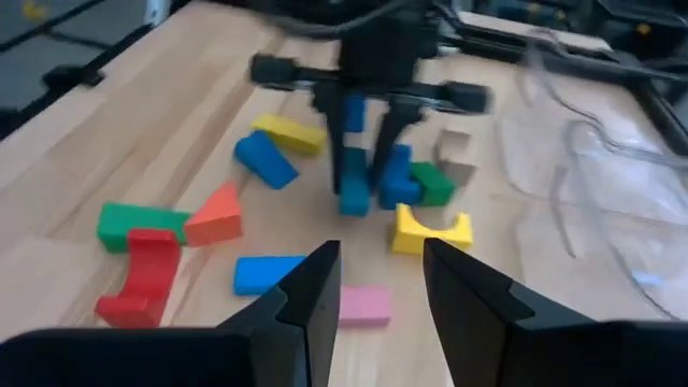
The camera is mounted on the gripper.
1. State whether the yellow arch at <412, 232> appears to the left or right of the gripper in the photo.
right
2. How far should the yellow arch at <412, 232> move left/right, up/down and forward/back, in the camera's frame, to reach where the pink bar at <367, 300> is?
left: 3.7 cm / down: 4.5 cm / back: 2.6 cm
